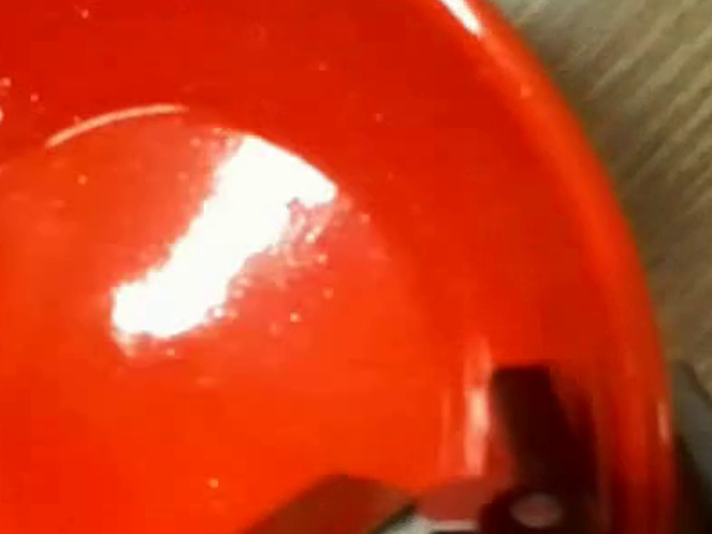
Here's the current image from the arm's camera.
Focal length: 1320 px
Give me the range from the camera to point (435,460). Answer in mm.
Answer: 198 mm
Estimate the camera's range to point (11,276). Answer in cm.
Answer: 21.0 cm
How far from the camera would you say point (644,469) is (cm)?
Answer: 13.9 cm
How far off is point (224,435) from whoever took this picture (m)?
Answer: 0.206 m
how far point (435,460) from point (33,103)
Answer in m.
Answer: 0.081 m
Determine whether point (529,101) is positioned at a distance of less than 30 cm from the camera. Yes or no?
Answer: yes
